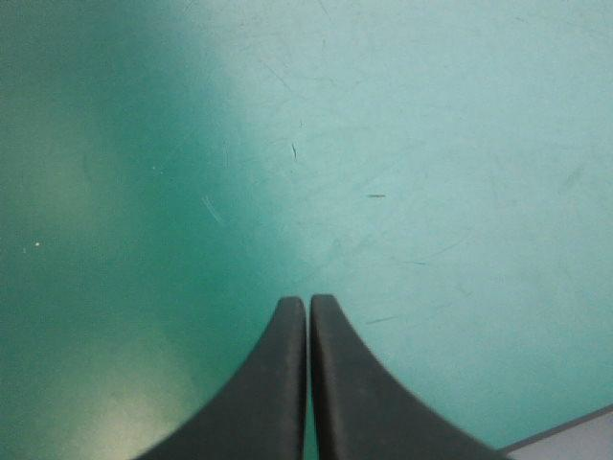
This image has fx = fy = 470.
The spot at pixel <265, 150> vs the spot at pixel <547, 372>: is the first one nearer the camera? no
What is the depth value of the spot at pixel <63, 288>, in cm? 24.1
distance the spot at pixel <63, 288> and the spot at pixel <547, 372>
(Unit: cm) 23.3
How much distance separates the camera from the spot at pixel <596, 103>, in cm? 25.0
